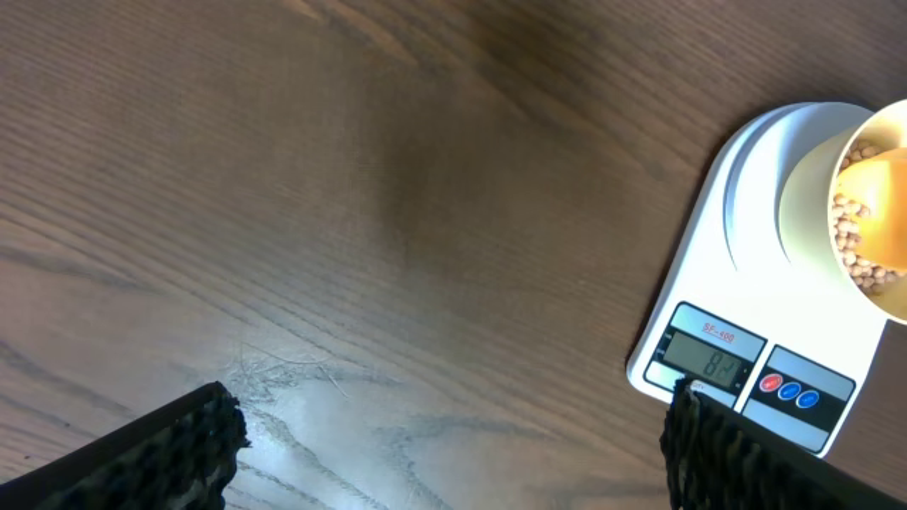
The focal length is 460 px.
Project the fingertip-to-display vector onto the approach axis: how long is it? 15.6 centimeters
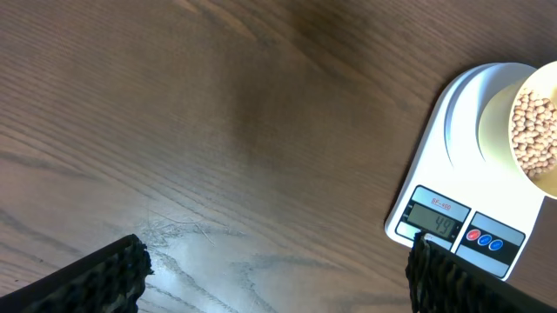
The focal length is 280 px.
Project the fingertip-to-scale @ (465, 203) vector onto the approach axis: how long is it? 16.7 centimeters
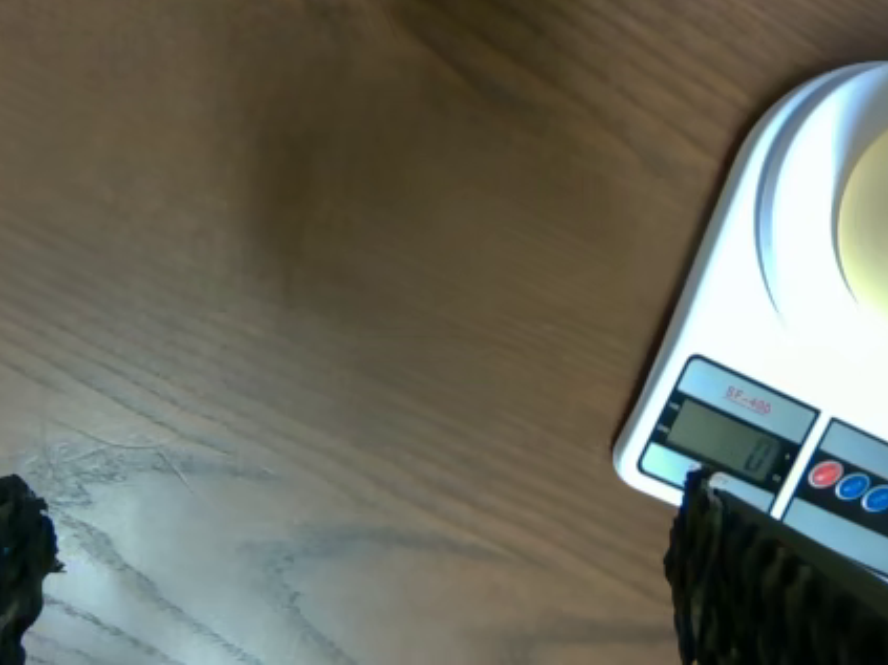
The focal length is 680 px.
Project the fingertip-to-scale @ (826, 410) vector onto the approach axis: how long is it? 16.9 centimeters
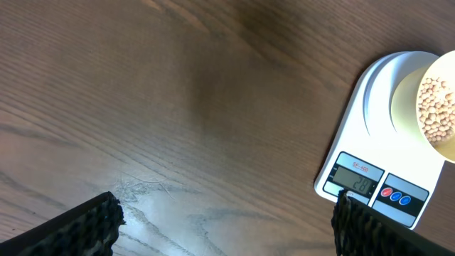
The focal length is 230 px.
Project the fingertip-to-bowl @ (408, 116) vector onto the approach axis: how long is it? 15.1 centimeters
